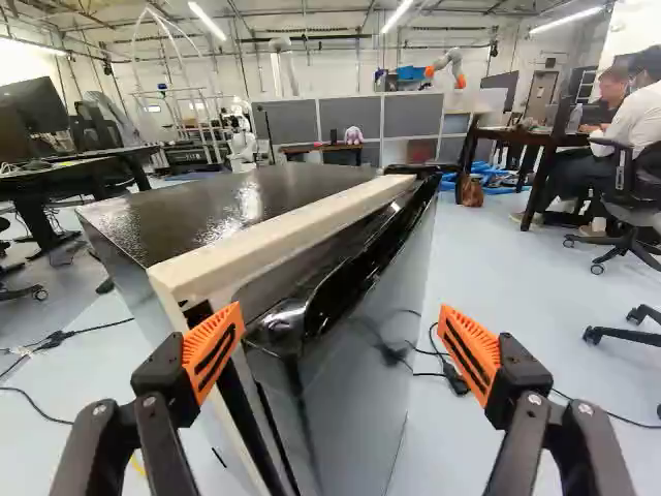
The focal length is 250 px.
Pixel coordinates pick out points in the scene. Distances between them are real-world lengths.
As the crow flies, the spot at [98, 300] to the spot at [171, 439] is 2.05 m.
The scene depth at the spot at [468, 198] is 2.78 m.
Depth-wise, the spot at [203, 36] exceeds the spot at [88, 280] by 3.50 m.
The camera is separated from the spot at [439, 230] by 2.25 m.
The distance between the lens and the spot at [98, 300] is 1.52 m.
